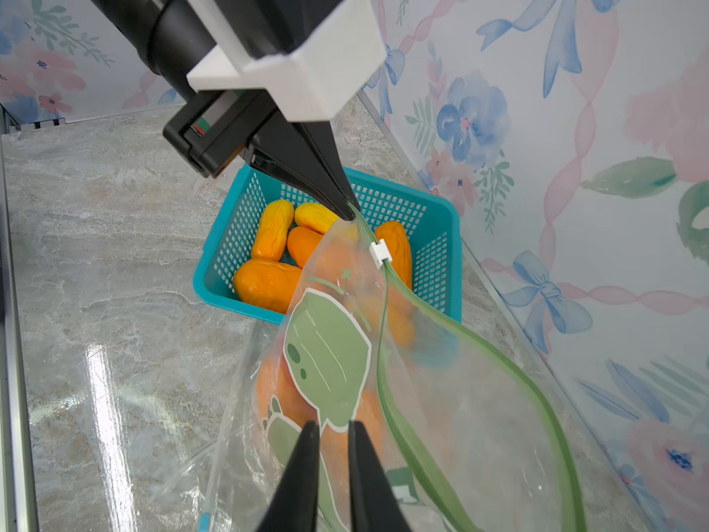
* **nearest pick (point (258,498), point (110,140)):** point (258,498)
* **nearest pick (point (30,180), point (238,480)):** point (238,480)
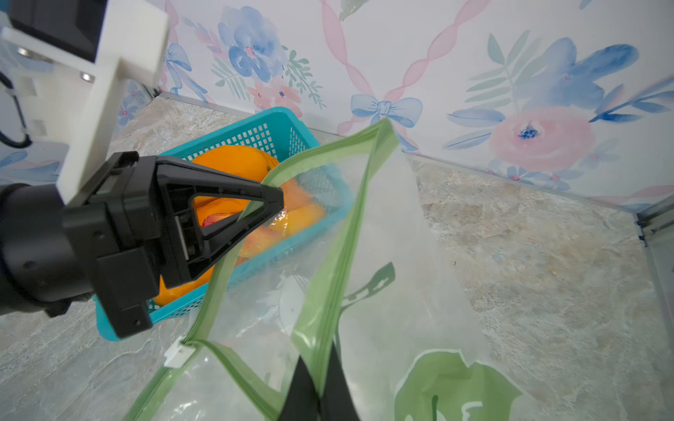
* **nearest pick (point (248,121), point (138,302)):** point (138,302)
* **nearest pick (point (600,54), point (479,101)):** point (600,54)
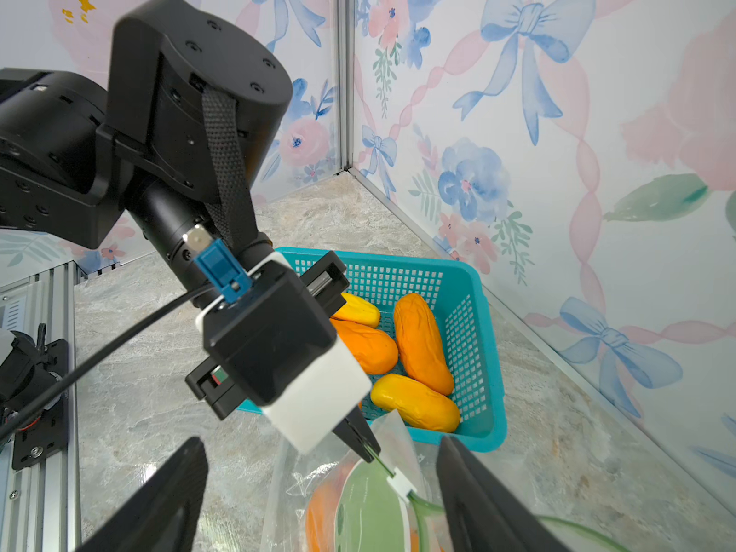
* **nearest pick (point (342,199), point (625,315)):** point (625,315)
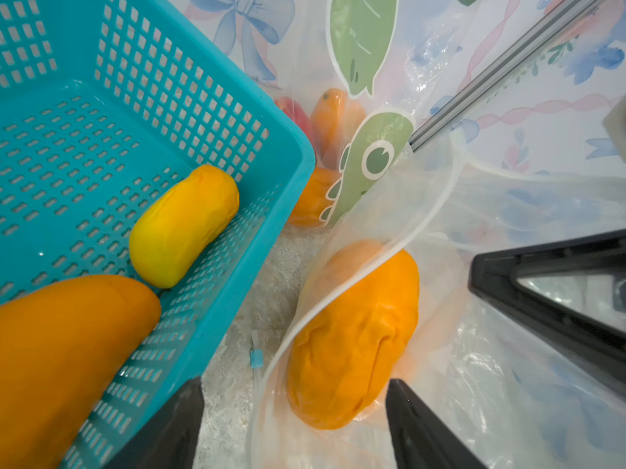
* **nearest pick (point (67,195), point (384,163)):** point (67,195)
